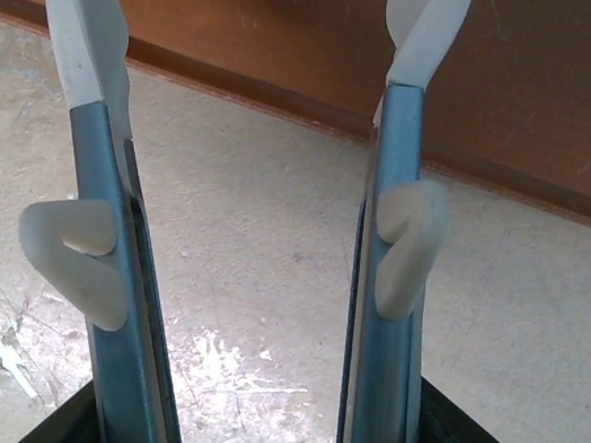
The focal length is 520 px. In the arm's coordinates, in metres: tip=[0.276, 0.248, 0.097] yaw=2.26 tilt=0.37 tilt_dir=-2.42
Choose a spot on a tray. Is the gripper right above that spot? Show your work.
Tray: at (547, 100)
Spot straight below the gripper: (261, 286)
Error right in the picture ≈ 0.096 m
Error up in the picture ≈ 0.063 m
Picture right, in the arm's axes = (cos(yaw), sin(yaw)) = (cos(2.26), sin(2.26)) = (-0.636, 0.772)
Picture up, in the arm's axes = (-sin(yaw), cos(yaw)) = (-0.772, -0.636)
Move = error right × picture right + error up × picture up = 0.096 × (-0.636, 0.772) + 0.063 × (-0.772, -0.636) = (-0.110, 0.034) m
Target = tip + move = (0.276, 0.248) + (-0.110, 0.034) = (0.166, 0.282) m
Length of the move = √((-0.110)² + 0.034²) = 0.115 m
Lined up (within 0.02 m)? 0.115 ≥ 0.02, so no
